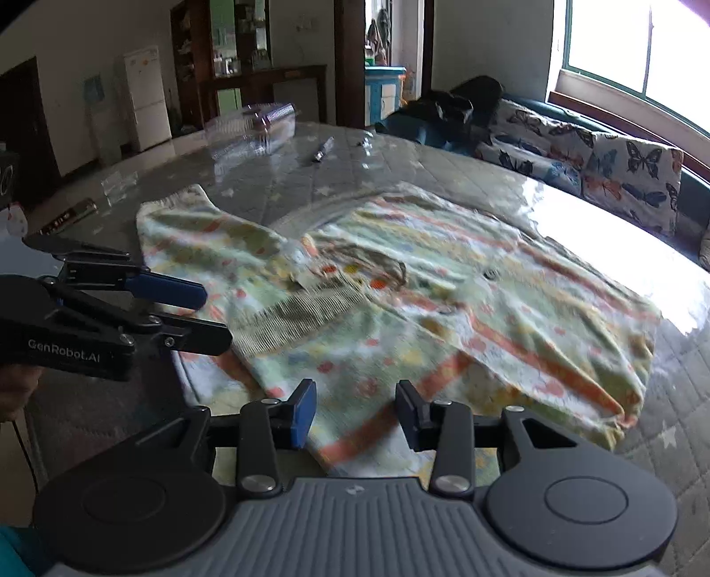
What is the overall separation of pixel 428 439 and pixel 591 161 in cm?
184.6

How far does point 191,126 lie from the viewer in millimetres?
3727

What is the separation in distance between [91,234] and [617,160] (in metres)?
2.004

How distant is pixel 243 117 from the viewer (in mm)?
472

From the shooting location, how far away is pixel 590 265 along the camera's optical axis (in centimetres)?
28.2

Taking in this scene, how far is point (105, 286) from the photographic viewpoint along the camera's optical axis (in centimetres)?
16.5

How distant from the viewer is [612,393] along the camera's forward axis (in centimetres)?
16.8

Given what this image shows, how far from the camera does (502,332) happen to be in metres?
0.224

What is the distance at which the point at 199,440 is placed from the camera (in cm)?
7.3

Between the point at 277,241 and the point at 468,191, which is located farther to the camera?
the point at 468,191

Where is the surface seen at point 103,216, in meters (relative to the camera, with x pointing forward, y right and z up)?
(0.393, -0.397, 0.143)

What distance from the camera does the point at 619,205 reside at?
1.177m

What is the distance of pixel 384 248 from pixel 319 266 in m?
0.063

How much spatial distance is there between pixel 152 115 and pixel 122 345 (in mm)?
4478

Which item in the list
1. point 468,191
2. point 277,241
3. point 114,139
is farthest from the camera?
point 114,139

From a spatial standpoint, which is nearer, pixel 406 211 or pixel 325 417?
pixel 325 417

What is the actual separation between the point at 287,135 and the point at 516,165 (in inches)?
50.60

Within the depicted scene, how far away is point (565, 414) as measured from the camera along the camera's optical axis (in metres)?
0.158

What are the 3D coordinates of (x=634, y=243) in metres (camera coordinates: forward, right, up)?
(0.335, 0.394, 0.090)

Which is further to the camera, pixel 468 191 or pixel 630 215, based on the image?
pixel 630 215

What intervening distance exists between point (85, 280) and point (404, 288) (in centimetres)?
22.9

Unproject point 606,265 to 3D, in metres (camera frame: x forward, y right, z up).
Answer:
(0.292, 0.284, 0.047)

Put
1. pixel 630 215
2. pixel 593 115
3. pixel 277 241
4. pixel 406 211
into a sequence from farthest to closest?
pixel 593 115 → pixel 630 215 → pixel 406 211 → pixel 277 241
